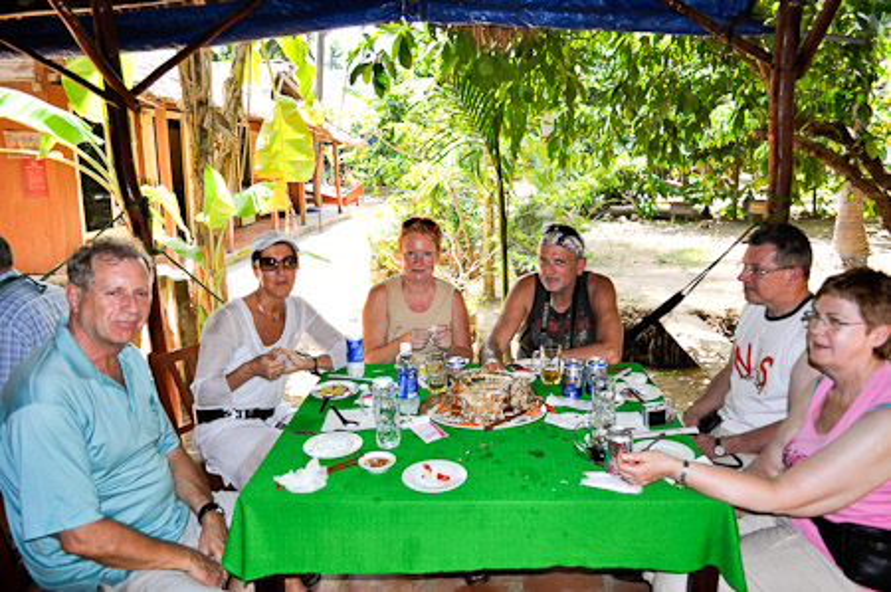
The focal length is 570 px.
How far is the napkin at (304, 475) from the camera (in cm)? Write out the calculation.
Edge pixels: (280, 487), (325, 466)
True span ≈ 16.5 cm
Apparent span = √((325 - 280)² + (487 - 466)²) = 50 px
Depth = focal length × true span / apparent span = 570 × 16.5 / 50 = 188.1 cm
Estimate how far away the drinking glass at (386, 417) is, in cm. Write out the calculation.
Edge pixels: (384, 376), (389, 449)
True span ≈ 28.5 cm
Apparent span = √((389 - 384)² + (449 - 376)²) = 73 px
Depth = focal length × true span / apparent span = 570 × 28.5 / 73 = 222.5 cm
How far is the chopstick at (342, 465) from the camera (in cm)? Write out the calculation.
Edge pixels: (327, 469), (361, 456)
True span ≈ 13.0 cm
Apparent span = √((361 - 327)² + (469 - 456)²) = 36 px
Depth = focal length × true span / apparent span = 570 × 13.0 / 36 = 205.8 cm
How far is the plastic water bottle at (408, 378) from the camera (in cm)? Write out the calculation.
Edge pixels: (403, 341), (410, 415)
True span ≈ 34.7 cm
Apparent span = √((410 - 403)² + (415 - 341)²) = 74 px
Depth = focal length × true span / apparent span = 570 × 34.7 / 74 = 267.3 cm
